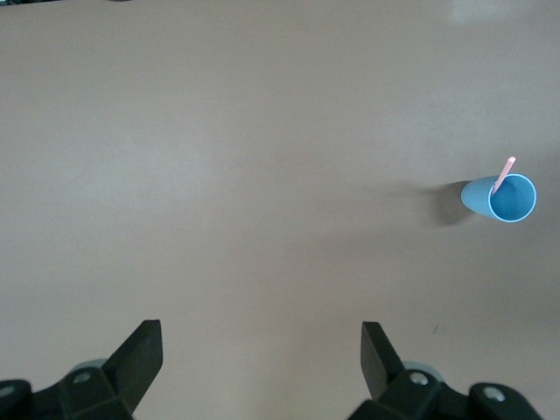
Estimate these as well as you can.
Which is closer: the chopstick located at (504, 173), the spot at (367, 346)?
The spot at (367, 346).
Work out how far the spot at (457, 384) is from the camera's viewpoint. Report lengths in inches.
Roughly 26.3 inches.
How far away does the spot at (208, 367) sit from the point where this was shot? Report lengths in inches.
Roughly 25.7 inches.
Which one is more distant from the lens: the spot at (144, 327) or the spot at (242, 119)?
The spot at (242, 119).
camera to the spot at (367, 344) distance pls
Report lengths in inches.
Roughly 5.4 inches.
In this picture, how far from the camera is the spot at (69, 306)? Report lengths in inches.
Roughly 25.0 inches.
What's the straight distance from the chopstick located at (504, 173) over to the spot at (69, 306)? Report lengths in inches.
Roughly 30.7 inches.
